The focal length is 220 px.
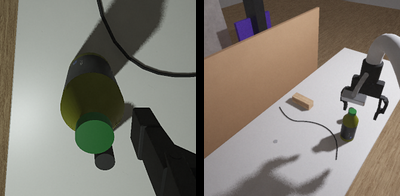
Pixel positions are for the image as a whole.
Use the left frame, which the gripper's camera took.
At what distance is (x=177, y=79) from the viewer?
12.95 inches

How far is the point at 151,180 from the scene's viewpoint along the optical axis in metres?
0.10

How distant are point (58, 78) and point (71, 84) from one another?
0.12m

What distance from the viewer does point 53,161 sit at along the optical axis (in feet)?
1.24

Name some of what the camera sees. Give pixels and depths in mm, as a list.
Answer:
- bottle (92, 102): 183 mm

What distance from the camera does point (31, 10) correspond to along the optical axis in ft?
0.91

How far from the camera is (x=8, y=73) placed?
102.4cm

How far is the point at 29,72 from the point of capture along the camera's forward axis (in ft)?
1.02

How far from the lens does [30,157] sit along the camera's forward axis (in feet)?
1.22

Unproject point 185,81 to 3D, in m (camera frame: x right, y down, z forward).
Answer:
(0.127, -0.025, 0.331)

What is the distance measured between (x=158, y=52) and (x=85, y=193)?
280mm

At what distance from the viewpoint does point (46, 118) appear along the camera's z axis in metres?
0.34

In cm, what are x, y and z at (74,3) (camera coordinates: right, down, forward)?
(-3.1, -12.5, 27.6)
